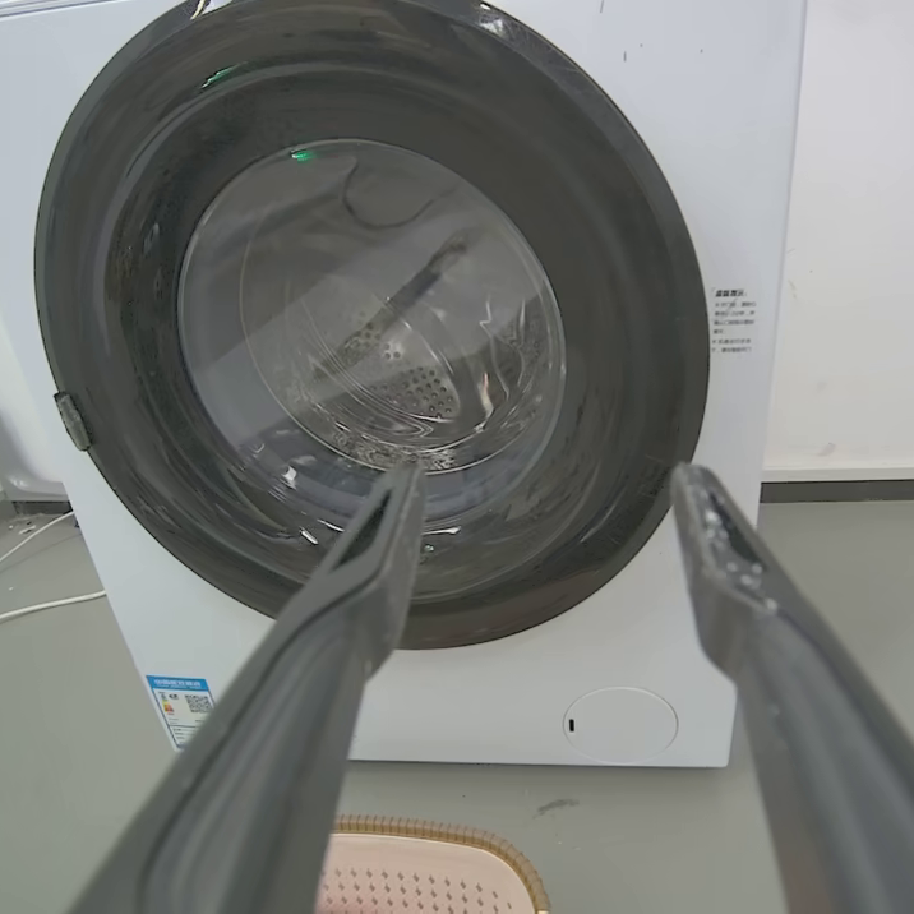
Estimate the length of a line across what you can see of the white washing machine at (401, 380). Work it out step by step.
Actual size: about 59.0 cm
Edges: (29, 380), (769, 380)
Size in the image = 769 - 29 = 740 px
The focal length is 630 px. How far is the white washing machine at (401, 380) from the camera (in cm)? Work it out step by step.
Distance from the camera = focal length * actual size / size in the image = 630 * 59.0 / 740 = 50.2 cm
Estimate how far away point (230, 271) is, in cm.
47.9
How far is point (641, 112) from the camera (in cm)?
39.8
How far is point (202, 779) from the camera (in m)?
0.06
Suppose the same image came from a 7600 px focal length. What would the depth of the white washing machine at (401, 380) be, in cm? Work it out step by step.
Distance from the camera = focal length * actual size / size in the image = 7600 * 59.0 / 740 = 605.9 cm
